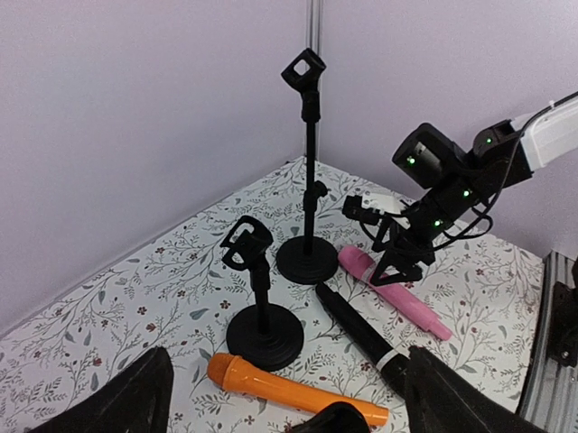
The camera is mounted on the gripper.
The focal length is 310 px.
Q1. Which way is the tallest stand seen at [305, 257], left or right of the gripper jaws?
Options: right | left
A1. right

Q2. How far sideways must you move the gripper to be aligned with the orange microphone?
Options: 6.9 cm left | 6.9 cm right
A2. 6.9 cm left

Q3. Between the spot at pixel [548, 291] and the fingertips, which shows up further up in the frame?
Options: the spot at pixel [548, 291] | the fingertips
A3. the spot at pixel [548, 291]

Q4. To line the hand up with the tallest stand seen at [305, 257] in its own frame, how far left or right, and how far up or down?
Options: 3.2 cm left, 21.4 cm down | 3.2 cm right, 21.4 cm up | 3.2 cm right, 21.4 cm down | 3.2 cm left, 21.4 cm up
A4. 3.2 cm right, 21.4 cm down

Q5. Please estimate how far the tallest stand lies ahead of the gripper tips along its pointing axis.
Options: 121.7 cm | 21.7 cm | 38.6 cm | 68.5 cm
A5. 38.6 cm

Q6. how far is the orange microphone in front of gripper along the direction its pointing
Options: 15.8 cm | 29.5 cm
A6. 15.8 cm

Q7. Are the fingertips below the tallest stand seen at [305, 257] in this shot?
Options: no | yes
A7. yes

